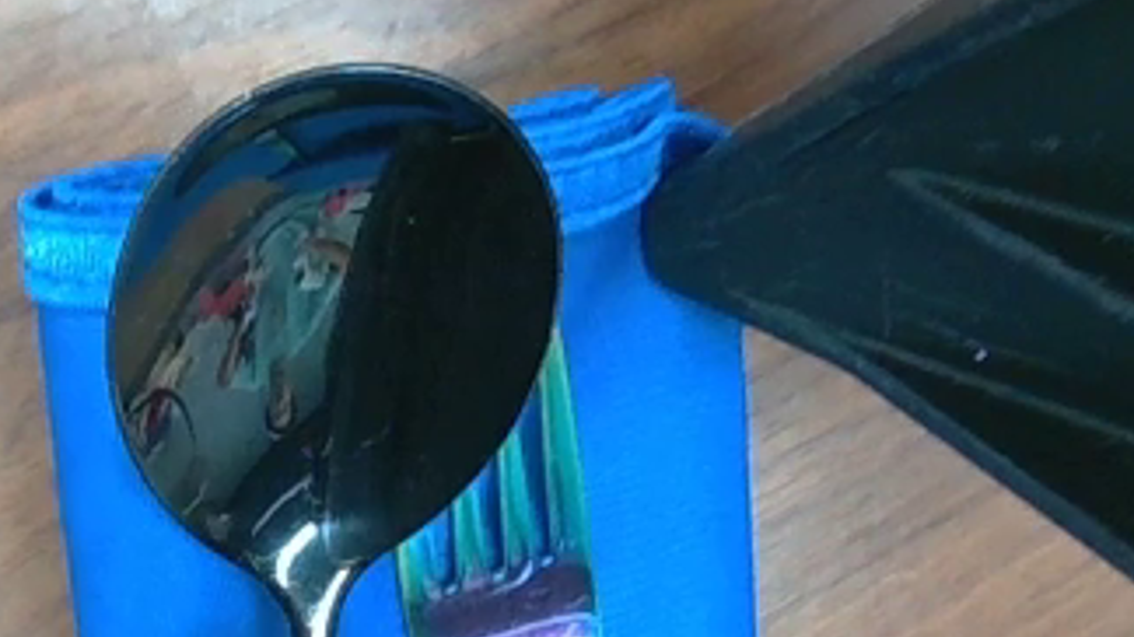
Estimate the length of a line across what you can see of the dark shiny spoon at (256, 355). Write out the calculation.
True size ≈ 3.5 cm
Edges: (116, 276), (469, 476)
Size in the image = √((469 − 116)² + (476 − 276)²) = 406 px
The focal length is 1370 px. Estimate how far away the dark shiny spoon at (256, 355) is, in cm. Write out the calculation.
Depth = focal length × true size ÷ size in the image = 1370 × 3.5 ÷ 406 = 11.8 cm
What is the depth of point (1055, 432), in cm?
12.6
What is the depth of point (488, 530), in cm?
16.1
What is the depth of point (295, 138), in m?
0.110
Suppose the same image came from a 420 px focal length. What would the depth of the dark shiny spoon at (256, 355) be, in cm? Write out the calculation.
Depth = focal length × true size ÷ size in the image = 420 × 3.5 ÷ 406 = 3.6 cm
